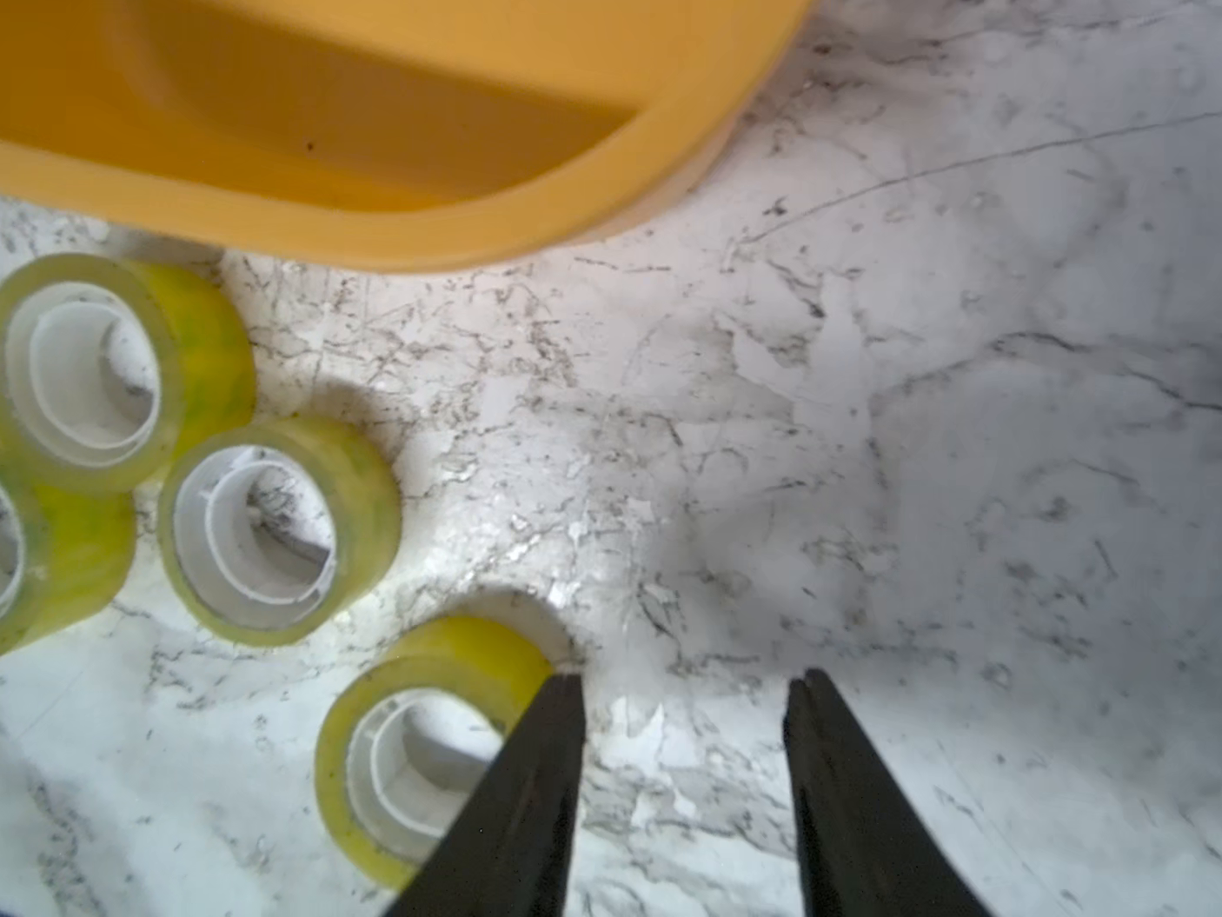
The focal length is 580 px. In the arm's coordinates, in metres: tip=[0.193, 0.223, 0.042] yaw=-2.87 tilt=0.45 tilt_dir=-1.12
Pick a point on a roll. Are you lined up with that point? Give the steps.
Roll: at (48, 545)
Spot straight below the gripper: (703, 627)
Gap right in the picture ≈ -0.138 m
Gap up in the picture ≈ 0.017 m
Picture right, in the arm's axes = (cos(yaw), sin(yaw)) = (cos(-2.87), sin(-2.87)) = (-0.963, -0.268)
Picture up, in the arm's axes = (-sin(yaw), cos(yaw)) = (0.268, -0.963)
Move = gap right · picture right + gap up · picture up = -0.138 · (-0.963, -0.268) + 0.017 · (0.268, -0.963) = (0.137, 0.021) m
Target = tip + move = (0.193, 0.223) + (0.137, 0.021) = (0.330, 0.244) m
Distance to move = √(0.137² + 0.021²) = 0.139 m
Lined up (within 0.02 m)? 0.139 ≥ 0.02, so no
